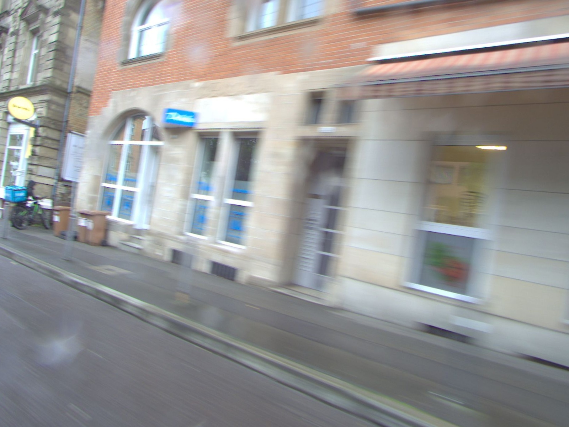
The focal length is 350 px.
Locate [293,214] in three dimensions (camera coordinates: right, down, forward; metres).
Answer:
(0.16, 0.01, 6.69)

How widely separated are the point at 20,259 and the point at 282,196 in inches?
214

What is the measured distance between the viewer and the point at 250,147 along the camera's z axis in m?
13.6

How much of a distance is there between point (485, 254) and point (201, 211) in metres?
5.71

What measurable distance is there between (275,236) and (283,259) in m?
0.44

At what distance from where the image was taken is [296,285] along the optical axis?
724cm

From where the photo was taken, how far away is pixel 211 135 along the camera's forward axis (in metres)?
8.01

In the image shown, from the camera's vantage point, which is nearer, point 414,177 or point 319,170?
point 414,177

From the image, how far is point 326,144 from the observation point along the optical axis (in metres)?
6.54

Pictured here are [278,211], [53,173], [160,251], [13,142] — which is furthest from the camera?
[13,142]

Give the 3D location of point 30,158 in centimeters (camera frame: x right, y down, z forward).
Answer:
(-963, -202, 1287)

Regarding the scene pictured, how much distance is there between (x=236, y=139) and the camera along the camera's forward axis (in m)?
7.75

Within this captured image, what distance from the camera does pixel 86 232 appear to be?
9.56 meters

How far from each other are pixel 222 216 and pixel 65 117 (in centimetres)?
960

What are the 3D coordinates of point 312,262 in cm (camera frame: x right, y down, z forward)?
(57, 96, 720)

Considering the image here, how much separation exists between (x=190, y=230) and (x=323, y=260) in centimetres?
324

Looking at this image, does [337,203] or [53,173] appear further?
[53,173]

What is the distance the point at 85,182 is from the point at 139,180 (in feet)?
8.57

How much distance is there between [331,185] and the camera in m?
7.15

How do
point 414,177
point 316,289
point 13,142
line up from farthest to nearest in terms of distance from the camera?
point 13,142 > point 316,289 > point 414,177

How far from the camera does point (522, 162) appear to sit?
466cm

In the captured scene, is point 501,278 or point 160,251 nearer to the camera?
point 501,278

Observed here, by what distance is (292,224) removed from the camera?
22.0 feet
